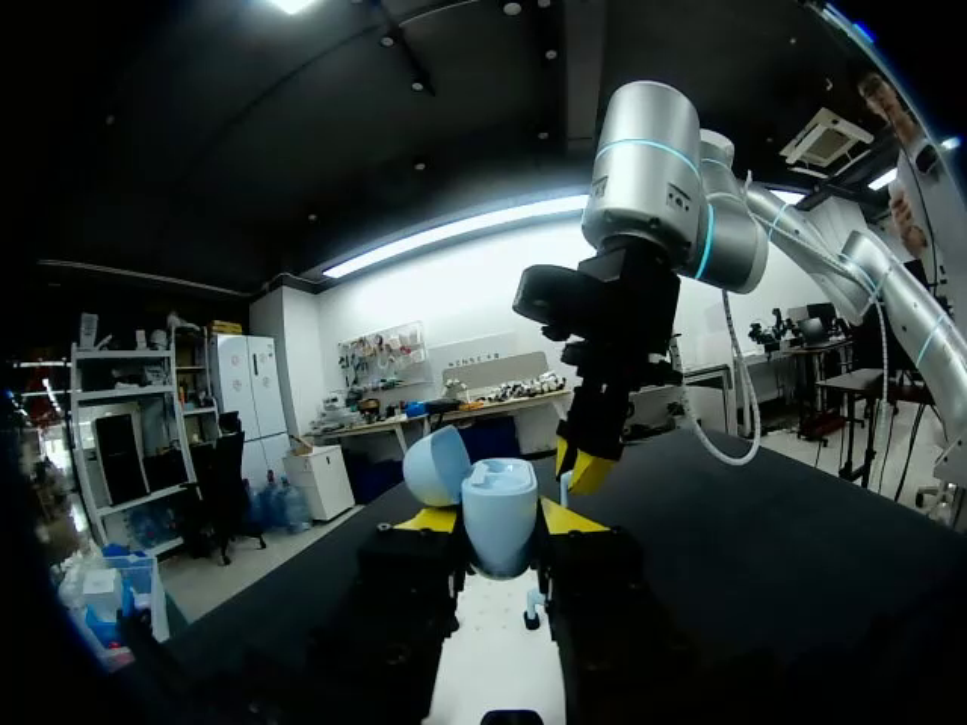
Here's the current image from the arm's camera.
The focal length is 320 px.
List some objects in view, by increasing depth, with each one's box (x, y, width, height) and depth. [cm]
- large water bottle: [243, 479, 23, 48]; 193.2 cm
- large water bottle: [258, 470, 22, 60]; 203.3 cm
- large water bottle: [281, 476, 30, 57]; 205.5 cm
- white cabinet: [284, 446, 71, 75]; 227.2 cm
- white refrigerator: [210, 335, 80, 153]; 245.3 cm

